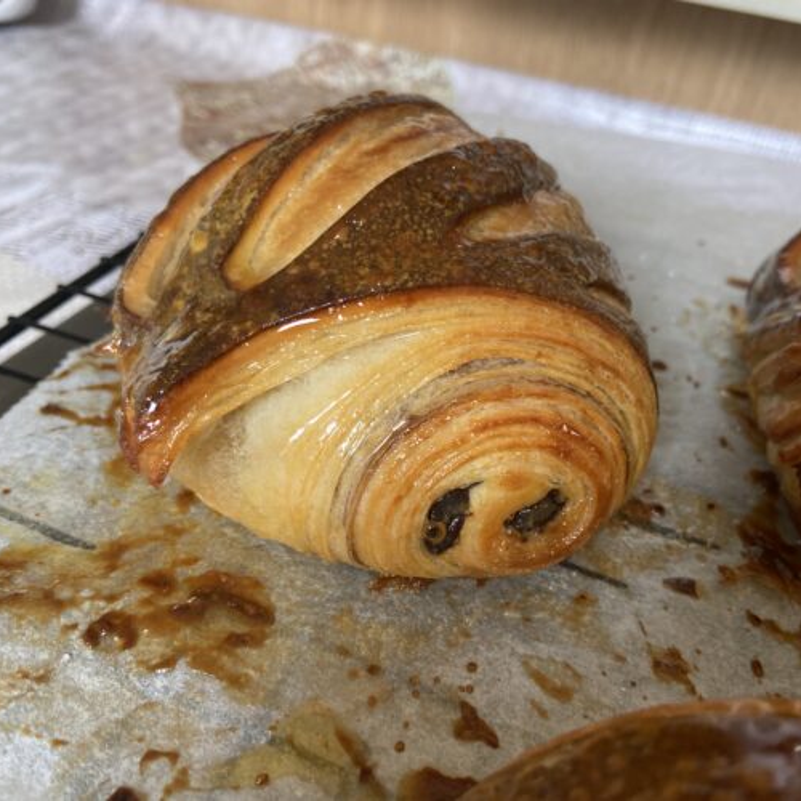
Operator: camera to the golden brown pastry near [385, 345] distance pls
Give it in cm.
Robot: 25 cm
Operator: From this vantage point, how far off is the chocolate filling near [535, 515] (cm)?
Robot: 26 cm
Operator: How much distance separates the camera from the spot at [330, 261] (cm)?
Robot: 25 cm
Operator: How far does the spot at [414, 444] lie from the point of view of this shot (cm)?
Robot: 25 cm
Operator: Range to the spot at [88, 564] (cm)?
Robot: 27 cm
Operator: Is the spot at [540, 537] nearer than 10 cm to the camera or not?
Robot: No
